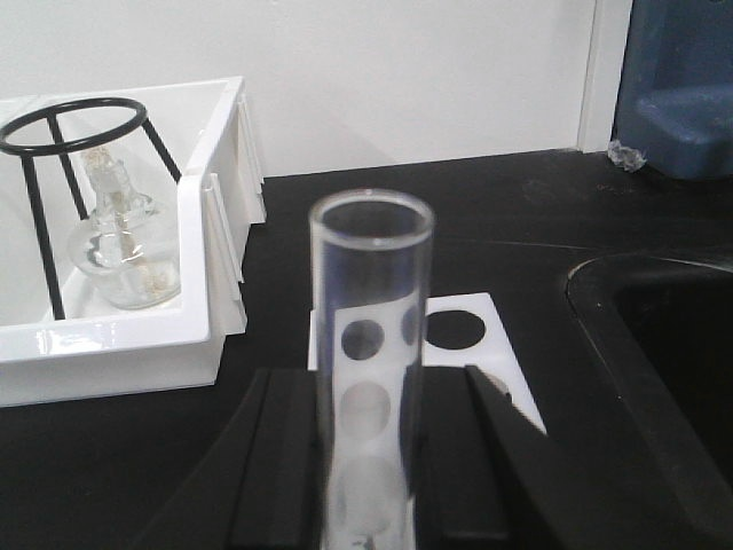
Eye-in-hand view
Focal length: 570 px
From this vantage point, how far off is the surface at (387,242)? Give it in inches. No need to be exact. 3 inches
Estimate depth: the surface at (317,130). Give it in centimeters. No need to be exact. 52 centimeters
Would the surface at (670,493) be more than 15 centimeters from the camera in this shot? Yes
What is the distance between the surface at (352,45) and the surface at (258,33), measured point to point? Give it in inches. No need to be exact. 3 inches
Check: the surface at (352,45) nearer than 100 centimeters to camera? Yes
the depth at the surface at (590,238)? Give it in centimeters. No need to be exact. 41 centimeters
